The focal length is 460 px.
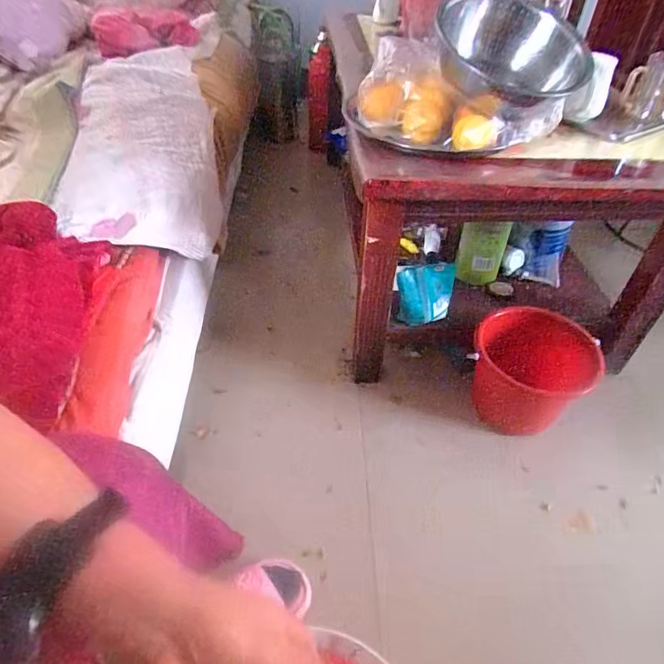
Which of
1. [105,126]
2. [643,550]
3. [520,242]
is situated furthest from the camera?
[520,242]

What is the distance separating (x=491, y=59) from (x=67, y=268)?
748 mm

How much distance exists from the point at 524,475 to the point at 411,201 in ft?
1.774

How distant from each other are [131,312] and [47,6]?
3.595ft

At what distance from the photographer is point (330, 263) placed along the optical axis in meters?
1.178

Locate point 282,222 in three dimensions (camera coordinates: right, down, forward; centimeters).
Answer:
(-13.5, -29.6, 124.9)

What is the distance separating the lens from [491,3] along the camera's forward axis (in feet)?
2.372

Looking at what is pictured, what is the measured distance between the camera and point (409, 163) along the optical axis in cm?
66.9

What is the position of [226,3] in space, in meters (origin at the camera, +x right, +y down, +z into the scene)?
(-0.352, -1.099, 1.535)

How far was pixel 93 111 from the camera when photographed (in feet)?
3.170

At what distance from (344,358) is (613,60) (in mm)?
747

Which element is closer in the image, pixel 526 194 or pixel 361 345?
pixel 526 194

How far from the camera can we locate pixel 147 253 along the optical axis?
768 mm

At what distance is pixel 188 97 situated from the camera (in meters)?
1.020

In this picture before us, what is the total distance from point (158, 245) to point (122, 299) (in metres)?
0.181

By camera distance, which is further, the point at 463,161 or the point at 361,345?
the point at 361,345

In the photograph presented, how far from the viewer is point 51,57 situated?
1.112m

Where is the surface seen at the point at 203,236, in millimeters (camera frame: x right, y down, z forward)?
(-239, -177, 853)

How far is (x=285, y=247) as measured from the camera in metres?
1.235

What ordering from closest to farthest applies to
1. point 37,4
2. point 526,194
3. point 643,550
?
1. point 526,194
2. point 643,550
3. point 37,4

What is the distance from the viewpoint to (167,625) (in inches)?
10.49

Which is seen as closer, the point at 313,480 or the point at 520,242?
the point at 313,480

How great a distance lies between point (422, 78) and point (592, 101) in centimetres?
35.2
